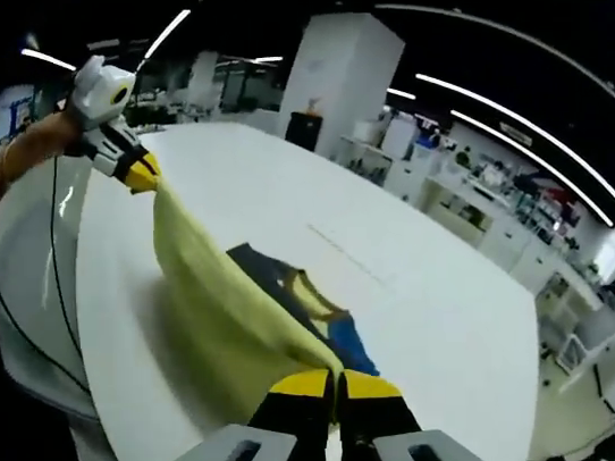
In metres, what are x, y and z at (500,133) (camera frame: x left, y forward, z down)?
(-4.592, 4.144, -2.594)

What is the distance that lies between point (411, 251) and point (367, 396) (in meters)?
0.638

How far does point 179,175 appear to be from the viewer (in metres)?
0.725

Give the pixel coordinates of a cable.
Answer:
(59, 290)

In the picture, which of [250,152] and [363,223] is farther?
[250,152]

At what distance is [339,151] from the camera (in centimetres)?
307.0

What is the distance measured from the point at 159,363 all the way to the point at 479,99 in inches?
214.46

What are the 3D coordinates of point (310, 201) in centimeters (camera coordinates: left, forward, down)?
(-0.8, 76.2, -9.2)

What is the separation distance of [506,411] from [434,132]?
4998 millimetres

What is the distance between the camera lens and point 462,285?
56.3cm

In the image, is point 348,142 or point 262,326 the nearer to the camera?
point 262,326

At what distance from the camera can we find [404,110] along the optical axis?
514.3 cm

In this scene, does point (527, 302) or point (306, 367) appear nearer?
point (306, 367)

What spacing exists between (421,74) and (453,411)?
5592mm

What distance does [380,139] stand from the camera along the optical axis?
100.00 inches

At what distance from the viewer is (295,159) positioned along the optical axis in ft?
3.829

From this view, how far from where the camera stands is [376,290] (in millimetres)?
467

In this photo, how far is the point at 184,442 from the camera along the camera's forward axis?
0.523 feet
